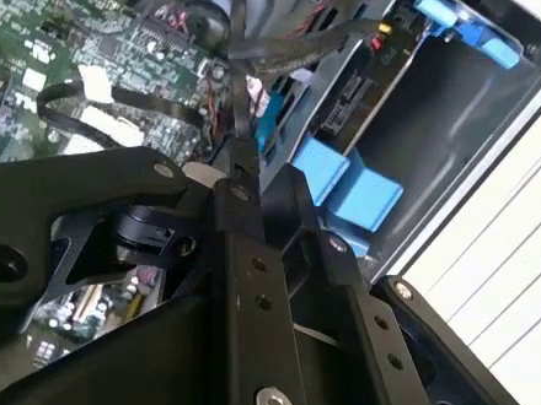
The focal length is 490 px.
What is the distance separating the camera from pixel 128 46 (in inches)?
12.38

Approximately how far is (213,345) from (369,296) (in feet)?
0.13

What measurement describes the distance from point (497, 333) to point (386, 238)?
30.6cm

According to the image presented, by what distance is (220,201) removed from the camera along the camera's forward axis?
111 millimetres

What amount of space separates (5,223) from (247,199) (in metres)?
0.06

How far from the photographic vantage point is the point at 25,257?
68 millimetres

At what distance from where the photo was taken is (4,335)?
0.06 metres

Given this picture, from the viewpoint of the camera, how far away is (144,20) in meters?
0.31

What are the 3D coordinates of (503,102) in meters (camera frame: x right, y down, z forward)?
(0.102, -0.044, 0.218)

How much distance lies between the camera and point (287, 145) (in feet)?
0.75

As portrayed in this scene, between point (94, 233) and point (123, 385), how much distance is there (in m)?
0.04

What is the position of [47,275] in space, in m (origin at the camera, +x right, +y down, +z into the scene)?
(-0.032, 0.011, 0.069)

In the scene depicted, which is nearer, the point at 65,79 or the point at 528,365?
the point at 65,79

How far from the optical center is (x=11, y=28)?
0.30 meters

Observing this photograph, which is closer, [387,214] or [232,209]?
[232,209]

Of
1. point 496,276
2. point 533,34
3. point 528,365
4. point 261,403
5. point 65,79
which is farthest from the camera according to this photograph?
point 528,365

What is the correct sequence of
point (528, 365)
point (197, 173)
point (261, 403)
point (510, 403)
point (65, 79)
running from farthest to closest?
point (528, 365), point (65, 79), point (197, 173), point (510, 403), point (261, 403)

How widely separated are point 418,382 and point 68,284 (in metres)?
0.07

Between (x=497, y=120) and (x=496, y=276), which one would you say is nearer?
(x=497, y=120)

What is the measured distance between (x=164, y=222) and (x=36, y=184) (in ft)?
0.10

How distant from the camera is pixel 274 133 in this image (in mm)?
260

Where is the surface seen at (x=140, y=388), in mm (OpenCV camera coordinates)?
(-18, 25, 66)

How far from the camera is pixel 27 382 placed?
0.193ft
